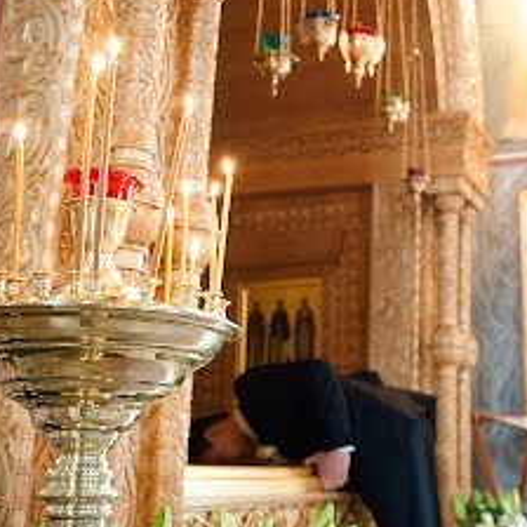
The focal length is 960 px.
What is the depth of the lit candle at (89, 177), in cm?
156.8
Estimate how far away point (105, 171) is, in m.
1.422
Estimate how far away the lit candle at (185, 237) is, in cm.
251.0
